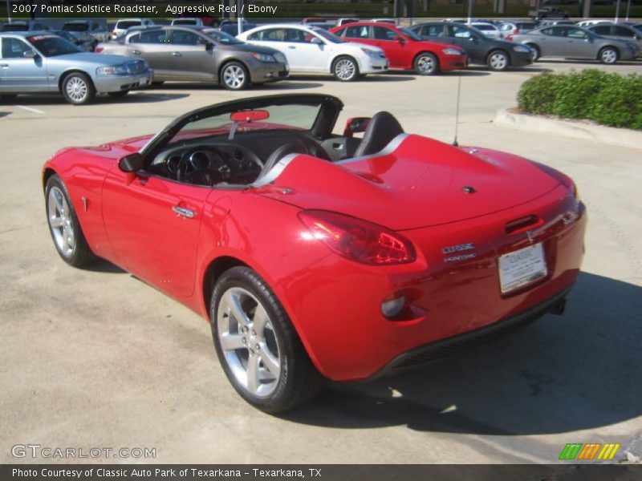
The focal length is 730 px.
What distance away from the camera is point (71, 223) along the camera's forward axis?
17.4 feet

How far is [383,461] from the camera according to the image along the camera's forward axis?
3.21 metres

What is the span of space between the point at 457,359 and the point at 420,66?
1848 cm

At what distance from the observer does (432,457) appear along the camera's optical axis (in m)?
3.22

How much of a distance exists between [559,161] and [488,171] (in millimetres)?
5378

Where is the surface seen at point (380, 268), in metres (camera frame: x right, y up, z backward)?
(0.25, -0.12, -3.04)

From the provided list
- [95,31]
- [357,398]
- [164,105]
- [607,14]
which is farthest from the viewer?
[607,14]

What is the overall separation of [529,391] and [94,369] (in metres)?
2.36

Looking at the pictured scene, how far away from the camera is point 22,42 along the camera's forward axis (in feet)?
51.4

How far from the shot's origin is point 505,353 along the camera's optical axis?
4.16m

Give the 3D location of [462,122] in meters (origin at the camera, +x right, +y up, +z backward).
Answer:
(2.35, 1.96, -12.09)

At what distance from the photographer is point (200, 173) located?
4.47m

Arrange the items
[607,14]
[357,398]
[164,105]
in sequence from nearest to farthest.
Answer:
[357,398]
[164,105]
[607,14]

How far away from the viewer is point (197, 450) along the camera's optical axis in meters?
3.31

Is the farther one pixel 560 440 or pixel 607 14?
pixel 607 14

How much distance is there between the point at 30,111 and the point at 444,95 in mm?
8680

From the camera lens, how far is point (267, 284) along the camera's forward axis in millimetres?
3307

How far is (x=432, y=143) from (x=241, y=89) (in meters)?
14.0

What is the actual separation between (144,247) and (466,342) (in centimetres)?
213

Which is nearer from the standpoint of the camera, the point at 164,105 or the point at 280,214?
the point at 280,214

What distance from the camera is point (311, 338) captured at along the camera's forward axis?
3156 mm

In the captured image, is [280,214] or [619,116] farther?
[619,116]

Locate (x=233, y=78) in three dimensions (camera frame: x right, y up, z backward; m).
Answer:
(-2.13, 3.95, -17.72)
